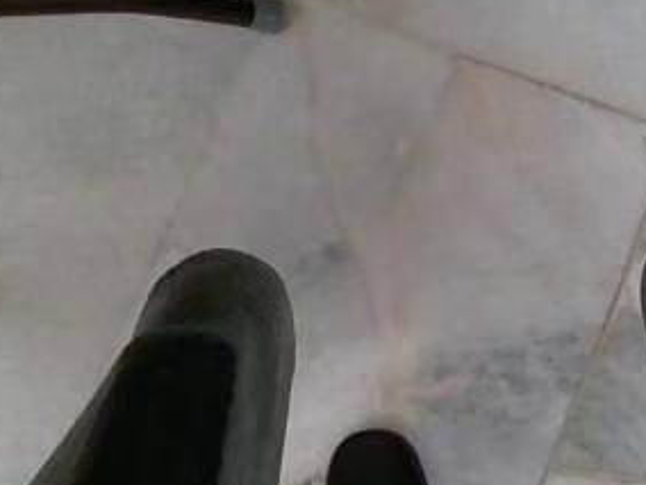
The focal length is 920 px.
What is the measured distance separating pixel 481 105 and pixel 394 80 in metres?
0.066

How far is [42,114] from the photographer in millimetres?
694

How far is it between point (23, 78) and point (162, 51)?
0.107 metres

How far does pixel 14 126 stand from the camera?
2.281ft

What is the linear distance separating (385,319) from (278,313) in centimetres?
55.5

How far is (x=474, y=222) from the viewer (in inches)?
25.44

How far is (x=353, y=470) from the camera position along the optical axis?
61.9 centimetres

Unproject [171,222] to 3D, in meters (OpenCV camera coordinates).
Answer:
(-0.109, -0.014, 0.670)

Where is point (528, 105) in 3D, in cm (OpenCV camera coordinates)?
(14.9, -9.8, 65.6)

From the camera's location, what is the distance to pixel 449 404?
631 millimetres

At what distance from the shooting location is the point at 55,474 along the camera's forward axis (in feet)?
0.211

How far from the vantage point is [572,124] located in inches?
25.60

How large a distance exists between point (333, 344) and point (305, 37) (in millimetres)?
227

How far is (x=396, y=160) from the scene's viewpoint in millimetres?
660

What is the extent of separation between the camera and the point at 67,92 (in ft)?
2.277

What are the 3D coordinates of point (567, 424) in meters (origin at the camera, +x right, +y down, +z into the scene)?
(0.168, 0.125, 0.618)

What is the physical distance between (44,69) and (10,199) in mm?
101

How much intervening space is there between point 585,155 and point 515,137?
52mm
